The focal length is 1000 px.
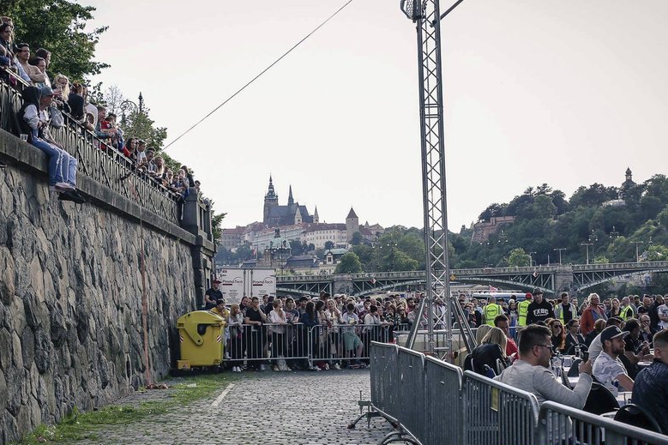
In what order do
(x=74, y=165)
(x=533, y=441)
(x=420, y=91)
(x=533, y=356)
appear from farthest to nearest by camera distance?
(x=420, y=91) → (x=74, y=165) → (x=533, y=356) → (x=533, y=441)

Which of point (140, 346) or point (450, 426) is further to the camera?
point (140, 346)

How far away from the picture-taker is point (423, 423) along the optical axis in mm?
9665

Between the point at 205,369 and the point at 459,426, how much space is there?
16.8m

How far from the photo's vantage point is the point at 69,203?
1486cm

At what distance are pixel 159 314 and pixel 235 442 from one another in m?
11.3

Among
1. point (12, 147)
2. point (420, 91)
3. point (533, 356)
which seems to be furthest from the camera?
point (420, 91)

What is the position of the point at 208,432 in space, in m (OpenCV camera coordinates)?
(-1.53, 2.56, 12.07)

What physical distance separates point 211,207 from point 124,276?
1891cm

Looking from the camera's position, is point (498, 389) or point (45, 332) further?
point (45, 332)

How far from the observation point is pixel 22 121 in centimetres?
1327

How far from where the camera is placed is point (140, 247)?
2085 centimetres

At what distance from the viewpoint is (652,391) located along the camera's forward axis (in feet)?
21.5

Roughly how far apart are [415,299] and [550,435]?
101 ft

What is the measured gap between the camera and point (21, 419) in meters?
11.3

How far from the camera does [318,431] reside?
40.4 feet

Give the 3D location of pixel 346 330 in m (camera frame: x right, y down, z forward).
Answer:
(0.33, 2.76, 25.48)

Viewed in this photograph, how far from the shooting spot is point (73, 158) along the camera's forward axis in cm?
1410

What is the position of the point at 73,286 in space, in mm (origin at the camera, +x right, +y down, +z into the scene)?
(-3828, 945, 14496)

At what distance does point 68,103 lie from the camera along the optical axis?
16953 millimetres

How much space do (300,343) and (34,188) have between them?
41.9 feet

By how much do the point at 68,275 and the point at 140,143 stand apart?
1158cm

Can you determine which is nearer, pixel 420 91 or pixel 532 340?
pixel 532 340
